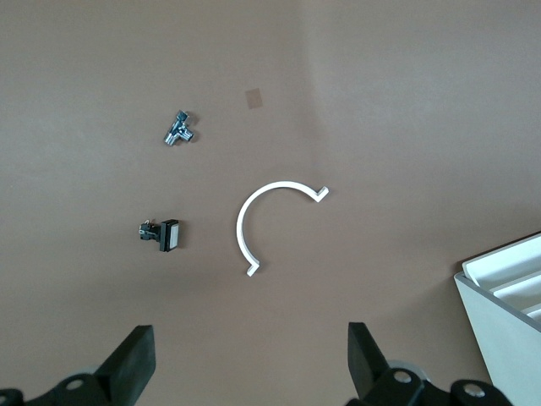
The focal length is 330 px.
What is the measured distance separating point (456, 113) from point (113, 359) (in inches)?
23.33

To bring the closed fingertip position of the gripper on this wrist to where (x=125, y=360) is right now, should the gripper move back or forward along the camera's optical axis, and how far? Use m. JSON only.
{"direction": "back", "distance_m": 0.044}

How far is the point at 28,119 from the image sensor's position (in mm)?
540

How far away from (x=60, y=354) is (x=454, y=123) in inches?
31.95

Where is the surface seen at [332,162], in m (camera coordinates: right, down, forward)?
(0.100, -0.074, 0.550)

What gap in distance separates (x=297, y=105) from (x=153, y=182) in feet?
0.902

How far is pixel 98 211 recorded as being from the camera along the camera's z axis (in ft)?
1.847

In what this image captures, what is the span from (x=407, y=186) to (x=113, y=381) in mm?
534

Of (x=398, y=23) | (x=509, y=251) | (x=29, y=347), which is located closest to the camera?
(x=398, y=23)

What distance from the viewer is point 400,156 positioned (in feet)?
1.800

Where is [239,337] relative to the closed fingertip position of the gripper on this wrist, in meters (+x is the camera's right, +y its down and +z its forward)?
(-0.051, 0.176, 0.433)

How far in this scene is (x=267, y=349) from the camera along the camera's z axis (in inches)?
23.64

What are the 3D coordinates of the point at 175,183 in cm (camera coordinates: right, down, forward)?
(-16.6, -3.9, 55.6)

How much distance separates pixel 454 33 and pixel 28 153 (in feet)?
2.391

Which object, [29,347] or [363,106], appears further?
[29,347]

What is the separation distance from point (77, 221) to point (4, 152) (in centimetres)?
16.3

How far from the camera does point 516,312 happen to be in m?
0.434

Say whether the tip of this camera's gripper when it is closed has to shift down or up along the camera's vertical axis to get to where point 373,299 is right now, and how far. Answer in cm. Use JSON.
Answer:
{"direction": "down", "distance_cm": 10.5}

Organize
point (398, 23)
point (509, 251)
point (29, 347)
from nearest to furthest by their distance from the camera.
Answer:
point (398, 23), point (509, 251), point (29, 347)

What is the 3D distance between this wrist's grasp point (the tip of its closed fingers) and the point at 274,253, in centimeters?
41.0

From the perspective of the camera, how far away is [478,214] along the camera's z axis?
563 millimetres

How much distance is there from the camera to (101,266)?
1.893ft

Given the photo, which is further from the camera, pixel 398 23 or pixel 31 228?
pixel 31 228

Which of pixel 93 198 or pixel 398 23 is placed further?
pixel 93 198

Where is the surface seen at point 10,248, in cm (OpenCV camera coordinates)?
(-46.3, 7.3, 57.2)

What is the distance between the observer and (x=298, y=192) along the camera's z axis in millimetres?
558

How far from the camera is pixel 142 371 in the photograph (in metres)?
0.137
